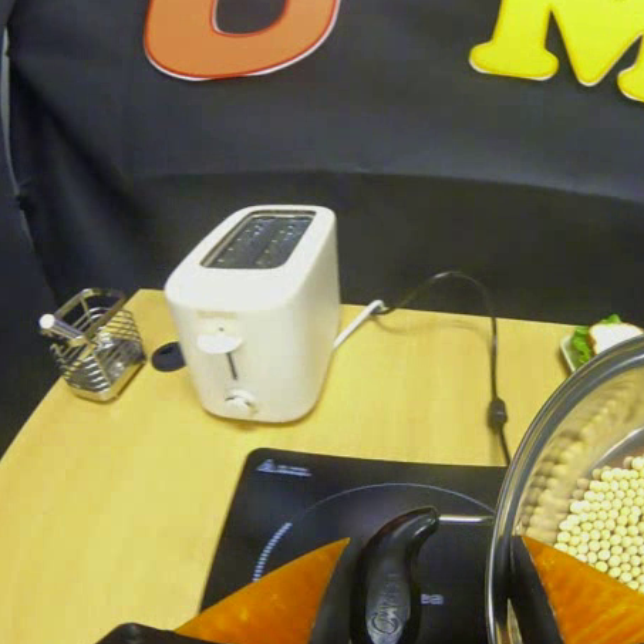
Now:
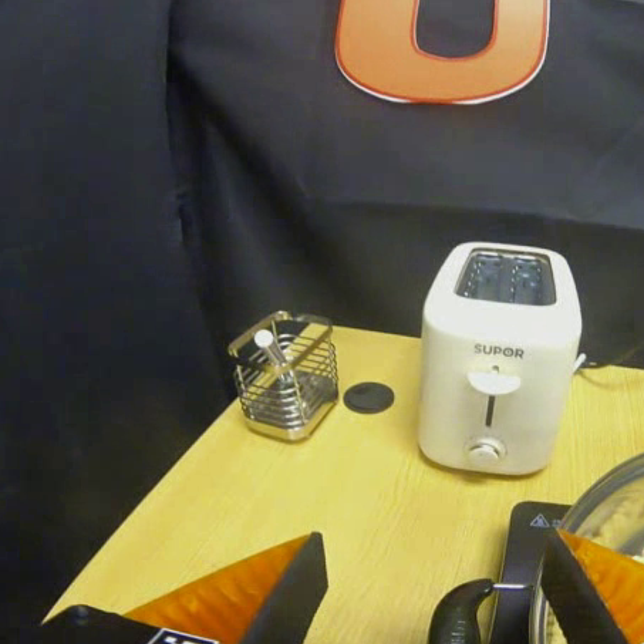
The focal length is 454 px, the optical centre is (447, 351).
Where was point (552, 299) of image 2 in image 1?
[287, 258]
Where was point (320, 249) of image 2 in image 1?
[141, 223]
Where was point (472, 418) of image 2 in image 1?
[220, 374]
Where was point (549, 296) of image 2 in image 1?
[288, 254]
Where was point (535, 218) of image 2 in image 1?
[324, 175]
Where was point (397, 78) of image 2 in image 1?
[195, 58]
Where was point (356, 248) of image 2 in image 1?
[170, 218]
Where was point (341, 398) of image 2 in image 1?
[149, 359]
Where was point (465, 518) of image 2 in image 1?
[231, 462]
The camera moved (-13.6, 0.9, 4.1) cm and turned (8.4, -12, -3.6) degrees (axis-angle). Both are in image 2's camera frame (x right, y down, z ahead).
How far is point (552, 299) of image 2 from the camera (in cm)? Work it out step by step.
Same point in image 1: (287, 258)
Lens distortion: too large to triangulate
Depth by eye ~ 35.1 cm
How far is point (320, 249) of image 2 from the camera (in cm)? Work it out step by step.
Same point in image 1: (141, 223)
Lens distortion: too large to triangulate
Depth by eye ~ 59.1 cm
